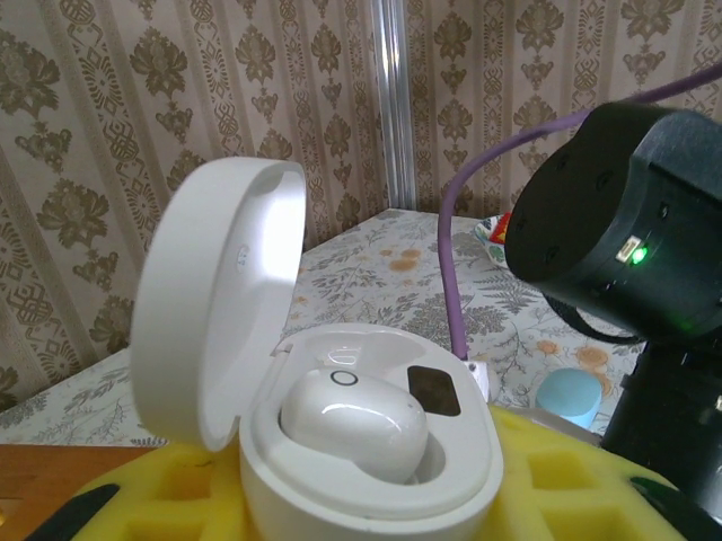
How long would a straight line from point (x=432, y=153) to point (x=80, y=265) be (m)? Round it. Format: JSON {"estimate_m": 0.61}
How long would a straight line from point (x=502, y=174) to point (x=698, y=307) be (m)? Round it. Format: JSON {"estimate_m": 0.67}
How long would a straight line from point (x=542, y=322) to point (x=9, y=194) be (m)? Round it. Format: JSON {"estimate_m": 0.54}
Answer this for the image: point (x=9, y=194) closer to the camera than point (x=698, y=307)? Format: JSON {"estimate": false}
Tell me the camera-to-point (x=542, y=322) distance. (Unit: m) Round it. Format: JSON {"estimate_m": 0.46}
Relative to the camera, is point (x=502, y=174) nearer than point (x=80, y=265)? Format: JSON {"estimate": false}
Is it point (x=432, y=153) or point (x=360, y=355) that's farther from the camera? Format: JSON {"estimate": "point (x=432, y=153)"}
